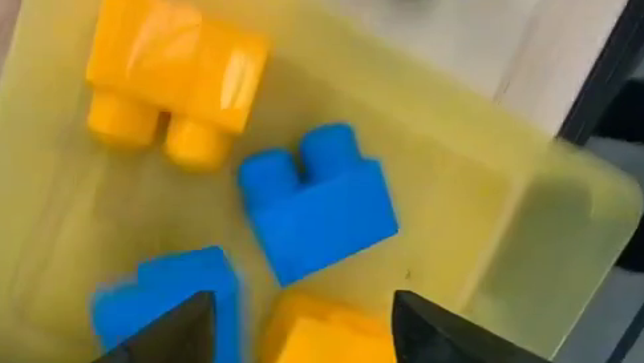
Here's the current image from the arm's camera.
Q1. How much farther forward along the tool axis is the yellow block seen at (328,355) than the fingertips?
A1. 9.5cm.

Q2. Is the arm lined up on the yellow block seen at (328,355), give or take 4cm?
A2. No.

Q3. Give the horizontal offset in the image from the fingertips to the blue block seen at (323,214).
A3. 1.4cm right.

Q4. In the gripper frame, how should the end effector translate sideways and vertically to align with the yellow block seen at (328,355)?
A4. 2.1cm right, 8.0cm down.

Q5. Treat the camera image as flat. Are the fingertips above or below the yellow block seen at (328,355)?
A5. Above.

